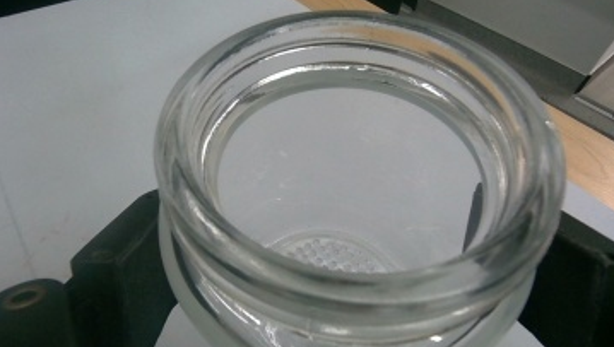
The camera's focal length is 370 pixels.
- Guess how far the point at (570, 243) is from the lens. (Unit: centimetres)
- 7.2 cm
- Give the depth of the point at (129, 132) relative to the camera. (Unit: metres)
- 0.259 m
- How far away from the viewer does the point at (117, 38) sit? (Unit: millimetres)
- 331 mm
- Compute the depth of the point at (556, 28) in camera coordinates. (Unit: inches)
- 55.6 in
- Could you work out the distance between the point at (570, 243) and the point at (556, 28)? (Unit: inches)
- 67.0 in
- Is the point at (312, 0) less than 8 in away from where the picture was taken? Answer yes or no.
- no
